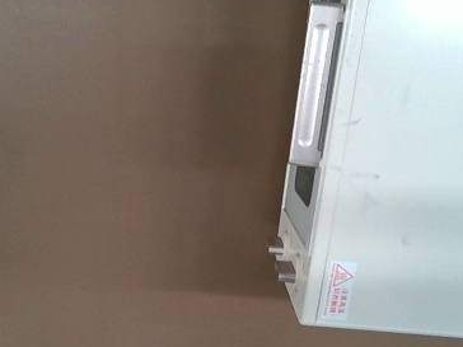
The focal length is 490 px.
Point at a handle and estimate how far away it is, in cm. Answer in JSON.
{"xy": [326, 17], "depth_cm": 38.8}
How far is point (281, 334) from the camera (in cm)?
66.9
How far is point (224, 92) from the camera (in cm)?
58.5
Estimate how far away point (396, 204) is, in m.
0.409
